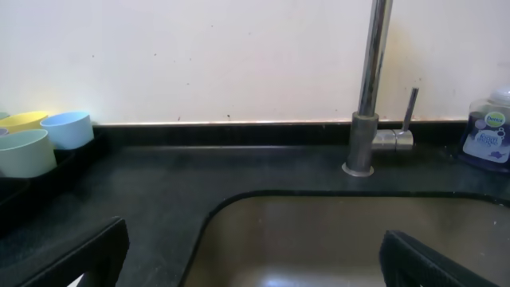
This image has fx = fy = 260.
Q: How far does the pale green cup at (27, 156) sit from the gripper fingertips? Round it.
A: 44 cm.
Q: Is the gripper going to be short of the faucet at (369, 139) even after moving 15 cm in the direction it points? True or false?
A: True.
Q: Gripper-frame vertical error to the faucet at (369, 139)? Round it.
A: Down: 10 cm.
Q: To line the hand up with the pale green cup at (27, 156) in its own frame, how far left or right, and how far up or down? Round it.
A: Left: 34 cm and down: 12 cm.
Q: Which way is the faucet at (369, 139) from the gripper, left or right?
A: Right.
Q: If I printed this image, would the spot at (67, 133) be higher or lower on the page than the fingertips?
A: Higher.
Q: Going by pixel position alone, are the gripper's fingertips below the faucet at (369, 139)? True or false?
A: True.
